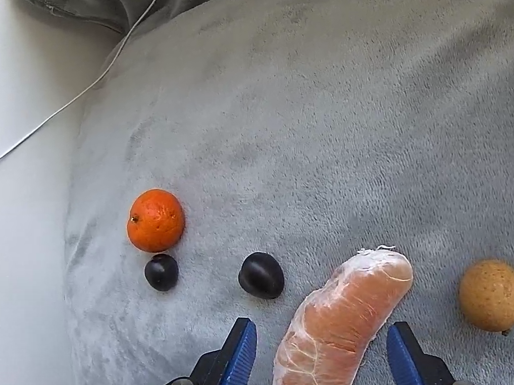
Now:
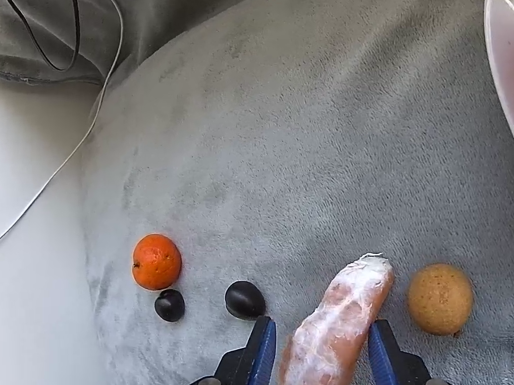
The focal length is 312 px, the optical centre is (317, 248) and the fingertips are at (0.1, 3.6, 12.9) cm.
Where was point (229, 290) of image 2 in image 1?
[248, 260]
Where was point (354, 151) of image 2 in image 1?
[416, 135]
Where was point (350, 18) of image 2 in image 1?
[425, 13]
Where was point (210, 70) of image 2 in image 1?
[262, 30]
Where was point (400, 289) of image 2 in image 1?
[443, 283]
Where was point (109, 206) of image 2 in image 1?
[108, 156]
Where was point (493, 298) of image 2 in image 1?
out of view
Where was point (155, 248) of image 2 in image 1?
[160, 203]
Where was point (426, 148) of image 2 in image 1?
[489, 146]
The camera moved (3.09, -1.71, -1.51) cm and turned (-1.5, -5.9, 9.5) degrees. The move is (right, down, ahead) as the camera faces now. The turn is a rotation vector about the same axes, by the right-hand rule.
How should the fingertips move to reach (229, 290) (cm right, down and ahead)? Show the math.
Match in image 1: (248, 260)
Lens distortion: small
With the camera's turn undone = (248, 260) rotated by (1.5, 5.9, -9.5) degrees = (283, 260)
Disparity in x = 283 - 229 = 54 px
Pixels from centre = 283 - 317 = -34 px
Depth = (focal length * move right - pixels from centre * move ahead) / disparity = (312 * 3.09 - (-34) * (-1.51)) / 54 = (964.08 - 51.34) / 54 = 912.74 / 54 = 16.9 cm
Right of the camera: about -4.9 cm
Down from the camera: about 2.4 cm
Offset = (right, down, depth) - fingertips = (-4.9, 2.4, 16.9) - (0.1, 3.6, 12.9) = (-5.0, -1.2, 4.0) cm
Would closing now pinch that exact spot? no
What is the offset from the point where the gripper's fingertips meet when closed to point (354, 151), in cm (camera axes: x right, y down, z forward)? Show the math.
Match in image 1: (416, 135)
Lens distortion: noticeable, but triangulation still works here
With the camera's turn undone = (416, 135) rotated by (1.5, 5.9, -9.5) degrees = (432, 103)
Disparity in x = 432 - 354 = 78 px
Pixels from centre = 432 - 317 = 115 px
Depth = (focal length * move right - pixels from centre * move ahead) / disparity = (312 * 3.09 - 115 * (-1.51)) / 78 = (964.08 - (-173.65)) / 78 = 1137.73 / 78 = 14.6 cm
Right of the camera: about 1.8 cm
Down from the camera: about -4.7 cm
Offset = (right, down, depth) - fingertips = (1.8, -4.7, 14.6) - (0.1, 3.6, 12.9) = (1.7, -8.3, 1.7) cm
Would closing now pinch that exact spot? no
